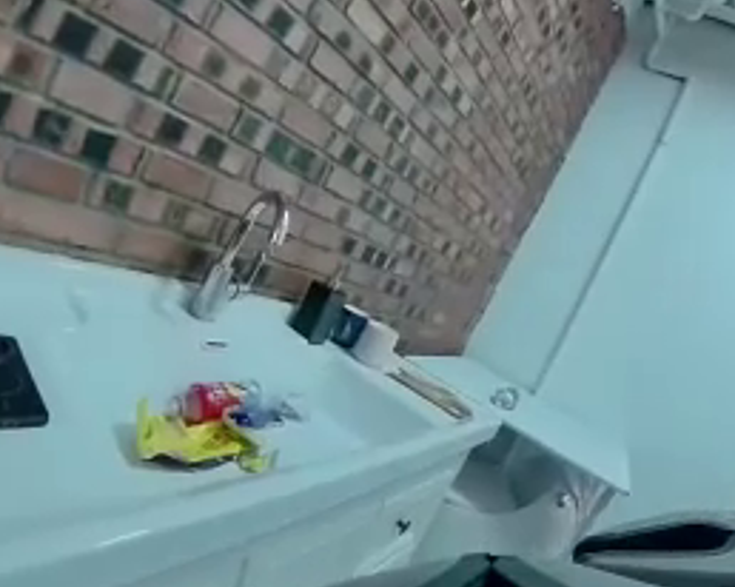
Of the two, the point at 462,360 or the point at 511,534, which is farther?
the point at 462,360

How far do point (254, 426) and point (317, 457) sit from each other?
4.96 inches

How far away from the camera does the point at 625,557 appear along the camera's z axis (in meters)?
0.161

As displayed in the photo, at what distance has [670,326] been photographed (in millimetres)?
1430

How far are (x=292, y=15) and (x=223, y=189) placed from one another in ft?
1.046

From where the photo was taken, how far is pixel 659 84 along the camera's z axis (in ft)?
5.325

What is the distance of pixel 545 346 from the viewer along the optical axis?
5.642ft

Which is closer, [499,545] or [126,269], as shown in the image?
[126,269]

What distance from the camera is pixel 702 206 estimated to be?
4.700 ft

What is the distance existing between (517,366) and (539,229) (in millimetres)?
633

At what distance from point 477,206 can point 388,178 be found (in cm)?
49.4

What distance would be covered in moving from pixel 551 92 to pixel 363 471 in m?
1.541

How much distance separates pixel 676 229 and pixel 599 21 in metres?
0.929

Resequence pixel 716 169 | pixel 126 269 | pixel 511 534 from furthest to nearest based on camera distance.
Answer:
pixel 716 169
pixel 511 534
pixel 126 269

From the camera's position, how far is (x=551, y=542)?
114.2 centimetres

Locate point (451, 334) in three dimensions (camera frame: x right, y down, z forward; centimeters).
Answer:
(34.7, 17.1, 177.7)

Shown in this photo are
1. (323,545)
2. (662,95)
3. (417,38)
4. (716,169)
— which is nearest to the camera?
(323,545)

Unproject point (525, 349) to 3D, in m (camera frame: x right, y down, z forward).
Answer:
(0.681, 0.237, 1.769)

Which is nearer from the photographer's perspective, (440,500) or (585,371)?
(440,500)

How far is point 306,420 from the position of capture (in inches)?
33.86

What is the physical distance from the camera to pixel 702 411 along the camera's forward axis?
1.296m

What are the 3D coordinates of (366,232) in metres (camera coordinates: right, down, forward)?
(-0.005, -0.156, 1.114)

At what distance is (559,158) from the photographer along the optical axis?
1798mm
